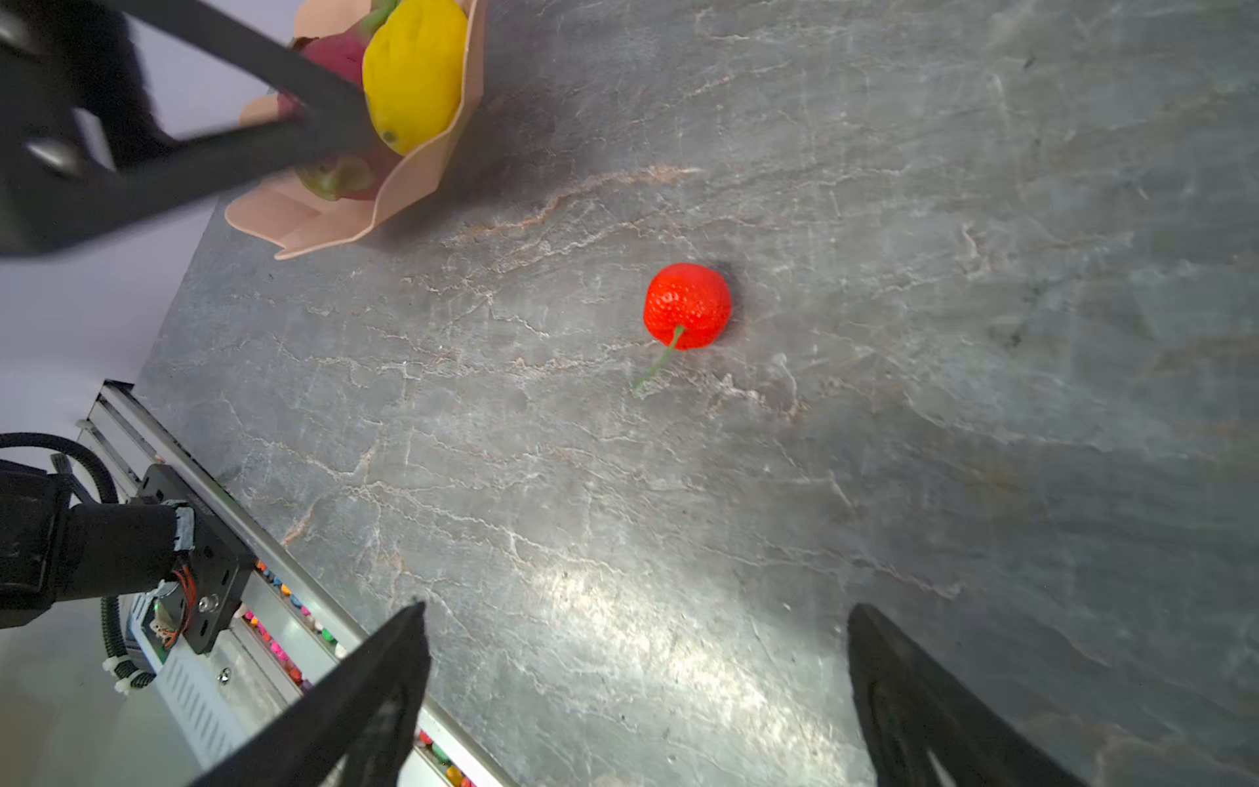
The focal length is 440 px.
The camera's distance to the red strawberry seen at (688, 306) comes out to 7.6 inches.
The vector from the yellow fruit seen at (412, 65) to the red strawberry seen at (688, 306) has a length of 8.6 inches.
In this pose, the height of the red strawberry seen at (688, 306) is 1.2 inches.
